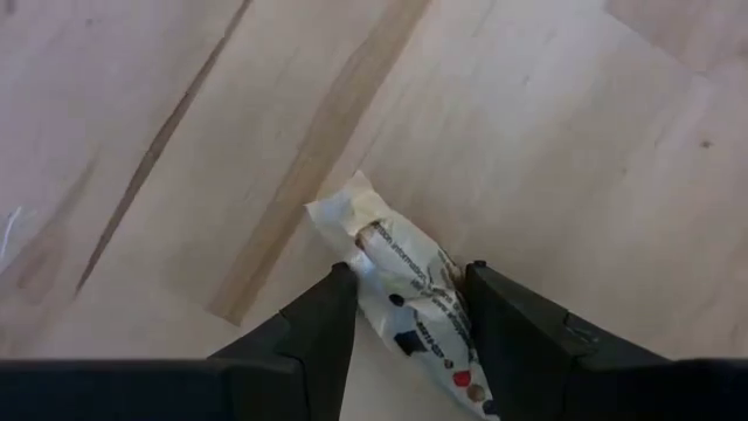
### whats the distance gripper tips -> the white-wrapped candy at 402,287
0.6 in

